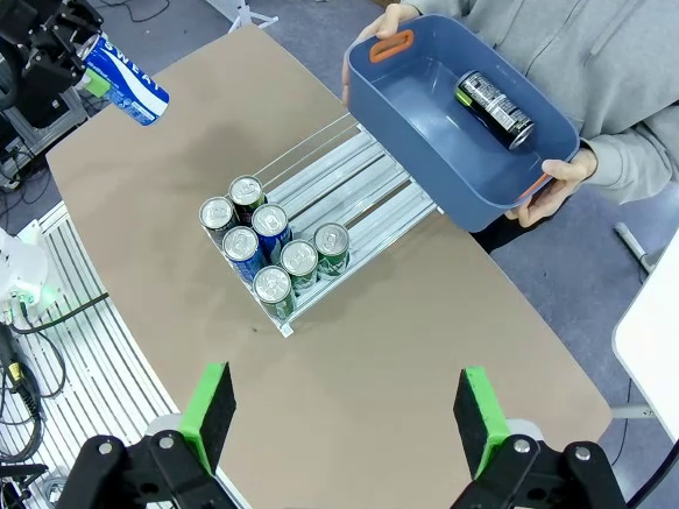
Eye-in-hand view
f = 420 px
Compare the depth of the dispenser lanes at [367, 178] and point [407, 381]. Which is farther?
=> dispenser lanes at [367, 178]
What is the true 3D distance from the black can at [495, 108] to the dispenser lanes at [367, 178] in inches?
=> 12.0
What distance separates the black can at [495, 108] from the camera in inches?
=> 20.4
